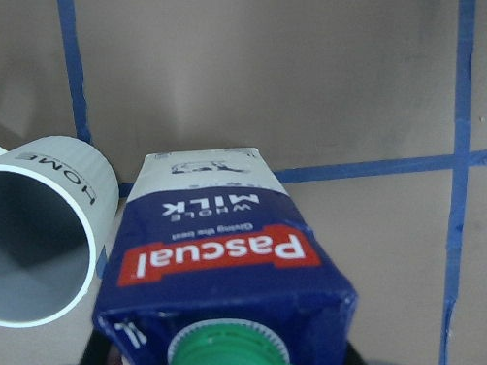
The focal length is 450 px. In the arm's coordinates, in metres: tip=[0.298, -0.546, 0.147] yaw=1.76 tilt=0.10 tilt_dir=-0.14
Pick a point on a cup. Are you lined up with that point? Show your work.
Cup: pixel (16, 226)
Going straight down, the gripper lands at: (203, 215)
Gap right in the image ≈ -0.122 m
Gap up in the image ≈ 0.000 m
Image right, in the arm's axes = (cos(yaw), sin(yaw)) = (cos(1.76), sin(1.76)) = (-0.188, 0.982)
Image up, in the arm's axes = (-sin(yaw), cos(yaw)) = (-0.982, -0.188)
Move = gap right × image right + gap up × image up = -0.122 × (-0.188, 0.982) + 0.000 × (-0.982, -0.188) = (0.023, -0.120) m
New position = tip + move = (0.298, -0.546) + (0.023, -0.120) = (0.321, -0.666) m
Distance to move = √(0.023² + (-0.120)²) = 0.122 m
Lined up (within 0.02 m)? 0.122 ≥ 0.02, so no
